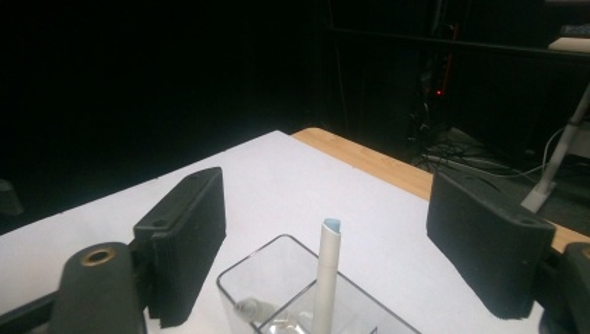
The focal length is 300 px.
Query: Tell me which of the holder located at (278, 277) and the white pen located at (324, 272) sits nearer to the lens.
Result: Closer: the white pen
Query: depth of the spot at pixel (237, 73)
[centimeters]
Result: Its depth is about 97.9 cm.
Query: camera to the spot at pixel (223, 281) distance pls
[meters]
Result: I'd say 0.191 m.
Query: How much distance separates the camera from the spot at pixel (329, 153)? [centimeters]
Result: Estimated at 56.2 cm.
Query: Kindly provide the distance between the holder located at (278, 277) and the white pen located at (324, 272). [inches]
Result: I get 2.3 in.
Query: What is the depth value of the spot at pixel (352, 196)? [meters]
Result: About 0.422 m.
